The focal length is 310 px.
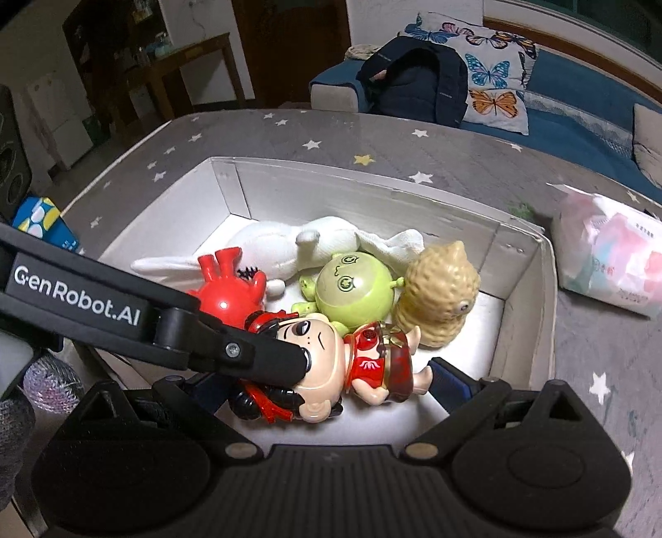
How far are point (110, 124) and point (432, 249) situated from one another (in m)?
4.53

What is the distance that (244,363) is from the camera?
0.344 feet

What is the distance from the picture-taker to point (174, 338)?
69 mm

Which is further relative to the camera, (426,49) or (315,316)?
(426,49)

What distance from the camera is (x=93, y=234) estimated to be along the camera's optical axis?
1.123 feet

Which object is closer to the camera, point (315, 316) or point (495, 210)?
point (315, 316)

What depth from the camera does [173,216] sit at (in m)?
0.24

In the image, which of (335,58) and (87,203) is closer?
(87,203)

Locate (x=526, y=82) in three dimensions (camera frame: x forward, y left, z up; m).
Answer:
(0.978, -0.919, 0.956)

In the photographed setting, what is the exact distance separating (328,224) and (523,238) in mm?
134

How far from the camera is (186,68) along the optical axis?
1993 mm

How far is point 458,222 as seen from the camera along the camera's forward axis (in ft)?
0.60

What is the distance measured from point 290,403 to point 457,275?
9.9 centimetres

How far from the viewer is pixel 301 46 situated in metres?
1.72

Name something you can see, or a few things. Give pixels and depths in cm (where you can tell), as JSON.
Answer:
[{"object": "pink-and-white tissue pack", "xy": [612, 256]}, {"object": "white box", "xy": [521, 290], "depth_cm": 17.4}, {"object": "green round toy", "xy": [351, 290], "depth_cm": 17.1}, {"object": "tan bumpy toy", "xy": [440, 290], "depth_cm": 14.5}, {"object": "dark bag", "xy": [414, 82], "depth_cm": 91.8}, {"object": "red round toy", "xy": [227, 290], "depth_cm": 18.2}]

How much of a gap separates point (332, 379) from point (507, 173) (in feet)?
1.06

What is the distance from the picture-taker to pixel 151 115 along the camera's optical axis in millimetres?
2904

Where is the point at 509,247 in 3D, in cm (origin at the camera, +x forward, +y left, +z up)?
(17.0, -11.4, 2.5)
